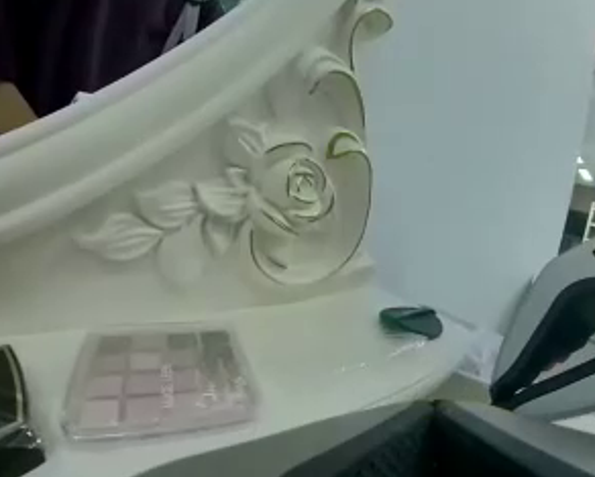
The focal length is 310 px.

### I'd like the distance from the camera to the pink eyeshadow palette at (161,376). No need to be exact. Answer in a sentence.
The pink eyeshadow palette at (161,376) has a depth from the camera of 154 millimeters.

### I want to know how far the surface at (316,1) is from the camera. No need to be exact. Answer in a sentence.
The distance between the lens and the surface at (316,1) is 207 millimeters.

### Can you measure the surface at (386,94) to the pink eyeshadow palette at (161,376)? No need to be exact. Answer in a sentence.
The Euclidean distance from the surface at (386,94) to the pink eyeshadow palette at (161,376) measures 294 millimeters.

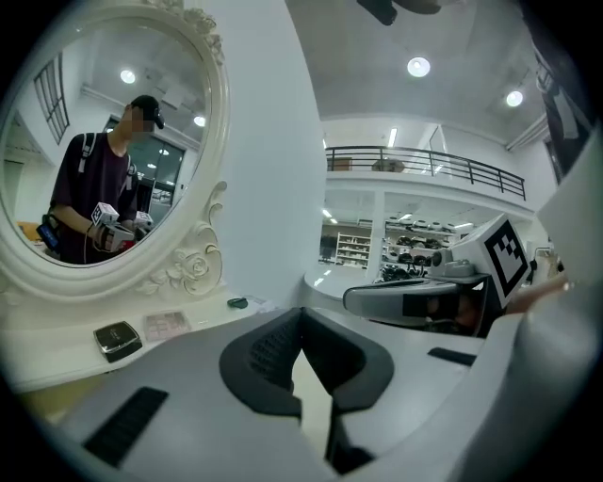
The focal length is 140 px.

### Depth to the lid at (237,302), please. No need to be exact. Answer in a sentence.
The photo places the lid at (237,302) at a depth of 340 millimeters.

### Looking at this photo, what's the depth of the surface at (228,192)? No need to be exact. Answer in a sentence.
The estimated depth of the surface at (228,192) from the camera is 392 millimeters.

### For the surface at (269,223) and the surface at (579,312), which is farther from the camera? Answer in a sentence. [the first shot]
Of the surface at (269,223) and the surface at (579,312), the one with the larger depth is the surface at (269,223).

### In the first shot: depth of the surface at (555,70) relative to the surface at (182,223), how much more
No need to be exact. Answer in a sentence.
Measured from the camera, the surface at (555,70) sits behind the surface at (182,223) by 370 millimeters.

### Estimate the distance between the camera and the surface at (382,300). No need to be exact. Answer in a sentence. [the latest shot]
The camera depth at the surface at (382,300) is 108 millimeters.

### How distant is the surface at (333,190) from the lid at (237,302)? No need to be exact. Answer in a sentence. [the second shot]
The distance separating the lid at (237,302) and the surface at (333,190) is roughly 3871 millimeters.

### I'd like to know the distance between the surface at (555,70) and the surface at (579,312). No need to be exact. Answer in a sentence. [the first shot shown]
A string stretched from the surface at (555,70) to the surface at (579,312) would measure 870 millimeters.

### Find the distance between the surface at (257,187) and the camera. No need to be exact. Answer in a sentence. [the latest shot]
The depth of the surface at (257,187) is 525 millimeters.

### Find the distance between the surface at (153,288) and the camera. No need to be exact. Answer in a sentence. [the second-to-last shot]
Seen from the camera, the surface at (153,288) lies at a depth of 215 millimeters.

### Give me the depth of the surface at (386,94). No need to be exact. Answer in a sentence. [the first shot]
The camera is separated from the surface at (386,94) by 292 millimeters.

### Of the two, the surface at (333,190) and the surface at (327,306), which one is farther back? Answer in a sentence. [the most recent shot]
Of the two, the surface at (333,190) and the surface at (327,306), the farther is the surface at (333,190).

